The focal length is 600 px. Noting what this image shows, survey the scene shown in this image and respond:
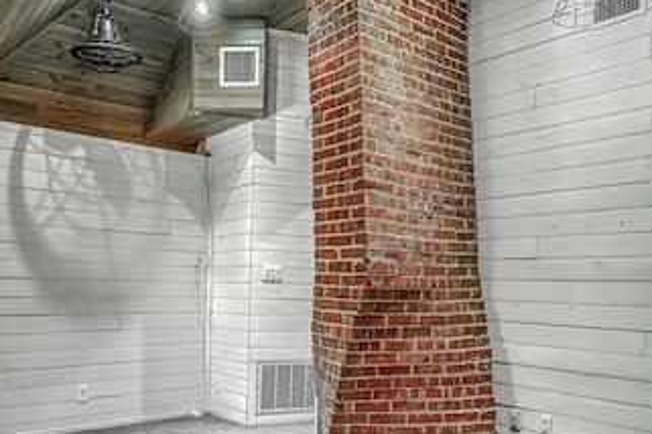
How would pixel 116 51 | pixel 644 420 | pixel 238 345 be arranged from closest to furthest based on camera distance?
1. pixel 644 420
2. pixel 116 51
3. pixel 238 345

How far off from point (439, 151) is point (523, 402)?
58.5 inches

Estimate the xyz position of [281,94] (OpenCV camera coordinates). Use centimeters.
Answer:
(-34, -88, 459)

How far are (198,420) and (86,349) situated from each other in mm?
969

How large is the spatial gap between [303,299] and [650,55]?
2616mm

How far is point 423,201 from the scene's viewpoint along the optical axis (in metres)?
3.32

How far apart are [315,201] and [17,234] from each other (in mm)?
2096

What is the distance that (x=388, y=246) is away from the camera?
310 cm

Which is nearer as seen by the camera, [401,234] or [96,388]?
[401,234]

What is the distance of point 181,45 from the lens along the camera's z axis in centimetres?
473

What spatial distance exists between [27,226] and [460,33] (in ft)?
9.94

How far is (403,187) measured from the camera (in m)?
3.23

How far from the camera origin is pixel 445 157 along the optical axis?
3.50 m

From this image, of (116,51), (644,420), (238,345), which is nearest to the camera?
(644,420)

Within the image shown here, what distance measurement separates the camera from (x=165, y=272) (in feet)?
15.1

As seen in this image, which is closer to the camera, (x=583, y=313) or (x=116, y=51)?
(x=583, y=313)

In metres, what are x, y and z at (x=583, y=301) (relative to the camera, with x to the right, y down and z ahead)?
(1.33, 0.45, 3.10)

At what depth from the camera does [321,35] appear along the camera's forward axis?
3.47 metres

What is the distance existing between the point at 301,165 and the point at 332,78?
1.28 metres

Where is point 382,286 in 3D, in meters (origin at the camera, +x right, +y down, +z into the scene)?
(0.29, 0.37, 3.06)

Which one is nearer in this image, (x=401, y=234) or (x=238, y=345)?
(x=401, y=234)

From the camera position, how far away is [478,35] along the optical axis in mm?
3749

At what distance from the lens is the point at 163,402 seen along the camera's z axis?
4425mm
